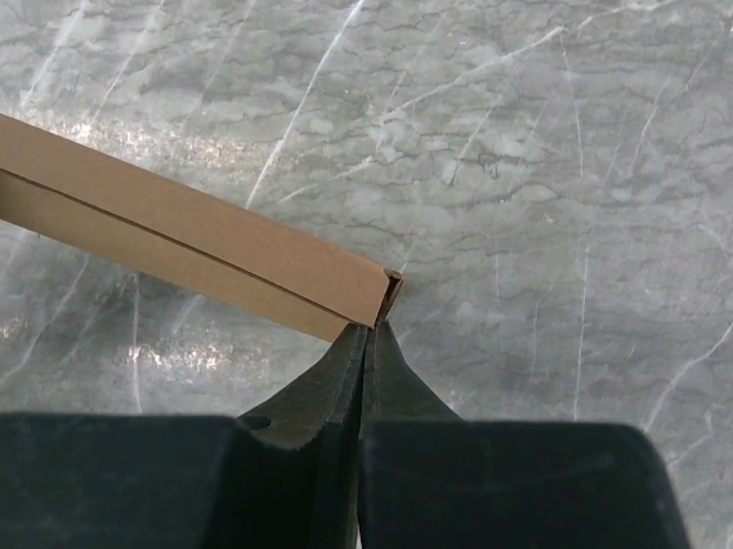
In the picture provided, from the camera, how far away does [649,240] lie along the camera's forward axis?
23.3 centimetres

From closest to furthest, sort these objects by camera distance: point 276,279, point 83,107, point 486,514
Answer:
1. point 486,514
2. point 276,279
3. point 83,107

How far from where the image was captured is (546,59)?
8.92 inches

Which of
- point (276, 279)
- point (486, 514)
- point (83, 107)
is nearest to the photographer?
point (486, 514)

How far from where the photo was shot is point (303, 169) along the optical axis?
22.8 cm

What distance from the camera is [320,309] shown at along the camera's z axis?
0.510 ft

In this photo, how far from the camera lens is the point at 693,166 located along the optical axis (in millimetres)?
231

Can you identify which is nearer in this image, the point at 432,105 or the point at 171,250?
the point at 171,250

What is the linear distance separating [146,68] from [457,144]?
0.466 ft

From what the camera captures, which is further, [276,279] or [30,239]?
[30,239]

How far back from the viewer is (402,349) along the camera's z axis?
235mm

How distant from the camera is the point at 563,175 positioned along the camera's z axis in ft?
0.755

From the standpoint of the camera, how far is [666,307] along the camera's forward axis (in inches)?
9.26

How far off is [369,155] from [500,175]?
0.061 m

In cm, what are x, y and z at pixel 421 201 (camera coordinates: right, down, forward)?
(2.5, -3.3, 23.0)

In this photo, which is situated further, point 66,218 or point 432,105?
point 432,105

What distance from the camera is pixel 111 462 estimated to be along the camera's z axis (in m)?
0.033

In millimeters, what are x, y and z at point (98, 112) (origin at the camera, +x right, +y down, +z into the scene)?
(-118, -71, 226)

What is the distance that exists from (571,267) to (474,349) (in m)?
0.059

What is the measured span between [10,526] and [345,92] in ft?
0.715

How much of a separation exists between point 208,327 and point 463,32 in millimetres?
176

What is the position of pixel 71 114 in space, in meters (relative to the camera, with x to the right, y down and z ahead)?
(-0.130, -0.071, 0.225)

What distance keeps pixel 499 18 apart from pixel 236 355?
0.194 meters
